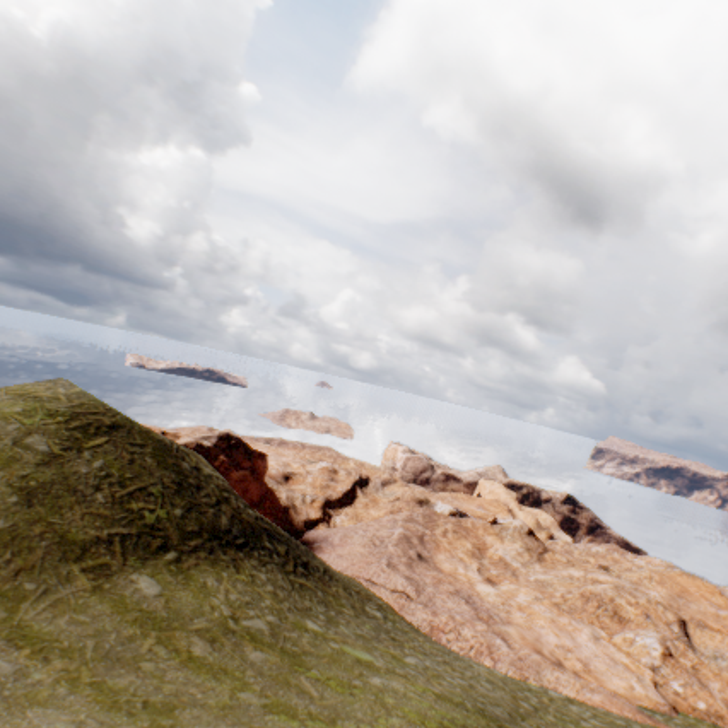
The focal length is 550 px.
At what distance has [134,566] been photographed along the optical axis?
19698 mm

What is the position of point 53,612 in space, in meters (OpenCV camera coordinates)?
(-8.84, 7.28, 16.28)

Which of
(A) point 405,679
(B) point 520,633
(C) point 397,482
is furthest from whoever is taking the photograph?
(C) point 397,482

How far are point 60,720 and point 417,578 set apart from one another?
98.5 ft

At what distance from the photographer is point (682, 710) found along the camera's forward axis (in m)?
30.5

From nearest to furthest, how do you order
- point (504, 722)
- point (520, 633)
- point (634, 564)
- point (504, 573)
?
1. point (504, 722)
2. point (520, 633)
3. point (504, 573)
4. point (634, 564)

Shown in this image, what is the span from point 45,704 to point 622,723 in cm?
2403

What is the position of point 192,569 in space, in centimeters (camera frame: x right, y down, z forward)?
(-639, 794, 2099)

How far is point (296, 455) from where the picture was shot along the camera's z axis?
79.5 m

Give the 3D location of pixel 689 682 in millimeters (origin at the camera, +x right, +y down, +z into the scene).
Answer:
(20799, 20519, 32277)

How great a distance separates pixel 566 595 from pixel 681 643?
8.87m

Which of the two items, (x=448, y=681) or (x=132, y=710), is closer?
(x=132, y=710)

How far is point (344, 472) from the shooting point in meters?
71.7

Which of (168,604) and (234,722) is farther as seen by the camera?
(168,604)

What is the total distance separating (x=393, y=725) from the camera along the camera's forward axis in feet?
49.7

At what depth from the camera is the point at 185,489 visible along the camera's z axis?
2512 centimetres

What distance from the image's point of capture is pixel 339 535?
51327 millimetres

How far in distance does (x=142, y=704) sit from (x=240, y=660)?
4099 mm

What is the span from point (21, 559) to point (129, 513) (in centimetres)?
435

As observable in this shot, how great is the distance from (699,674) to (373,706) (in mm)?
30270

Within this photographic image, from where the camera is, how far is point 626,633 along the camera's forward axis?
119 feet

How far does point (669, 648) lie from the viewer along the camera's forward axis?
35.4 meters
